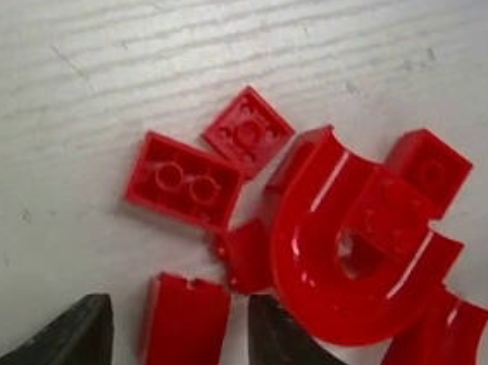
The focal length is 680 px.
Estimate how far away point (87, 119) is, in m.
0.151
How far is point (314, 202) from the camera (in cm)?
14.7
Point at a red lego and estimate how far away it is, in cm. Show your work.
Location: (185, 319)
Opposite edges: (143, 320), (223, 335)
Apparent size = √((223 − 143)² + (335 − 320)²) = 81 px
True size ≈ 1.7 cm
Depth = focal length × true size / apparent size = 680 × 1.7 / 81 = 14.3 cm
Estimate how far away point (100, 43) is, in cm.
15.2
